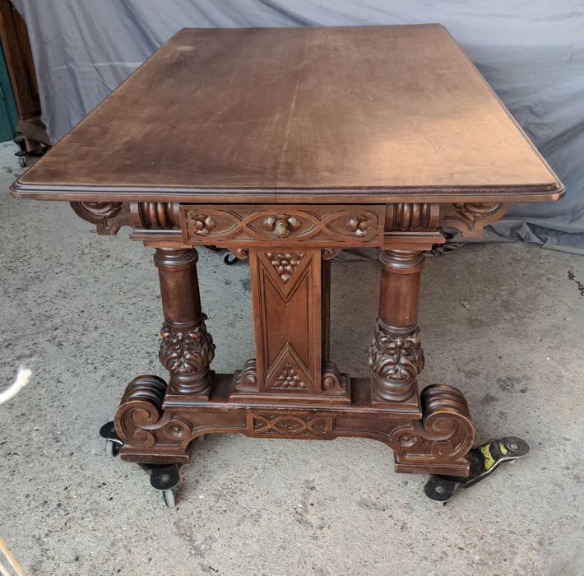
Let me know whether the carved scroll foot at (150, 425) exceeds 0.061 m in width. Yes
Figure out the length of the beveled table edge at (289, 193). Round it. About 0.9 m
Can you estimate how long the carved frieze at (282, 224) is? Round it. About 0.3 m
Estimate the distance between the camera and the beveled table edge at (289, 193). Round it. About 1.6 m
